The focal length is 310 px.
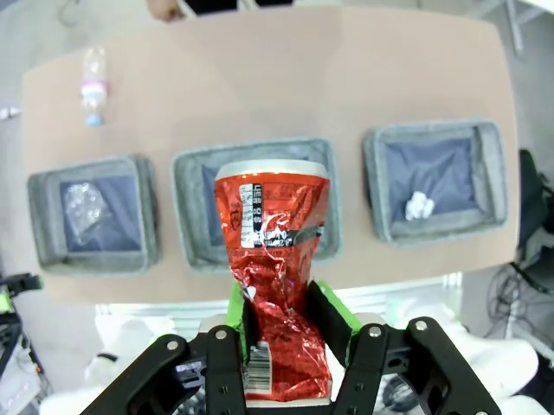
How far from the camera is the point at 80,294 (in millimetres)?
648

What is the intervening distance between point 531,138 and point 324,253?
6.007 feet

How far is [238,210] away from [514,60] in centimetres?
220.2

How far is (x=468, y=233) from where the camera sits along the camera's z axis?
0.538m

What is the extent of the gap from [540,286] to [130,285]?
1.339m

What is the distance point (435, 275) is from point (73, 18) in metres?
2.153

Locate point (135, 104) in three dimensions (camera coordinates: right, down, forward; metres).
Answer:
(-0.289, -0.229, 0.585)

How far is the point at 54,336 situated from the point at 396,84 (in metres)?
2.345

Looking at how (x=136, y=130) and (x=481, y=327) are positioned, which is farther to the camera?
(x=481, y=327)

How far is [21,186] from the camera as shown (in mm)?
1501

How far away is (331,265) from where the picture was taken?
25.05 inches

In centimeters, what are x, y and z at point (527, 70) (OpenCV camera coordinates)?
(161.9, -93.1, 140.1)

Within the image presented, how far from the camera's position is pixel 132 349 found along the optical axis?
70.2 centimetres

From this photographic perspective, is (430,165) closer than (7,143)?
Yes

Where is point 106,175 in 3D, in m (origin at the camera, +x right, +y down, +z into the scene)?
(-0.352, -0.082, 0.597)

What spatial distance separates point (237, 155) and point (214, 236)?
166 millimetres

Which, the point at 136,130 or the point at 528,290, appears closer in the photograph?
the point at 136,130

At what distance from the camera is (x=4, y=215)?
1.530 m

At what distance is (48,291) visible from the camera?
649 mm

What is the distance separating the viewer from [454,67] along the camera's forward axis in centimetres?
57.2

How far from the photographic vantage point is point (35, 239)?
0.546 metres
